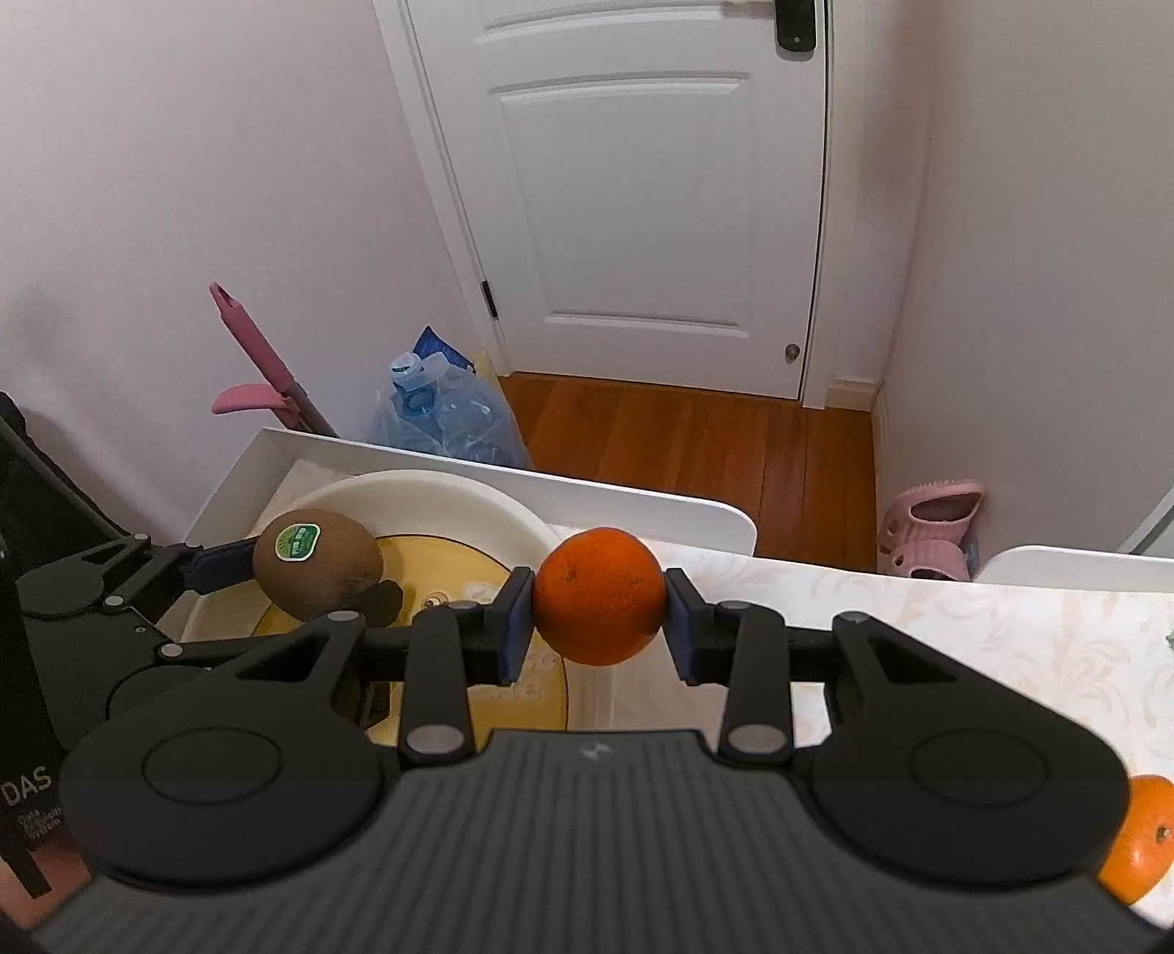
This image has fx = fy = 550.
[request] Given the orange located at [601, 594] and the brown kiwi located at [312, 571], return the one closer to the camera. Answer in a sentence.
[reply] The nearer to the camera, of the orange located at [601, 594] and the brown kiwi located at [312, 571], is the orange.
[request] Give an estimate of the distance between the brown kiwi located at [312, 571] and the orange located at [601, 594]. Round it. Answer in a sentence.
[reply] The straight-line distance between the brown kiwi located at [312, 571] and the orange located at [601, 594] is 0.13 m.
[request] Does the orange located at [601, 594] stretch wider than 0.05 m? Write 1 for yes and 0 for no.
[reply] 0
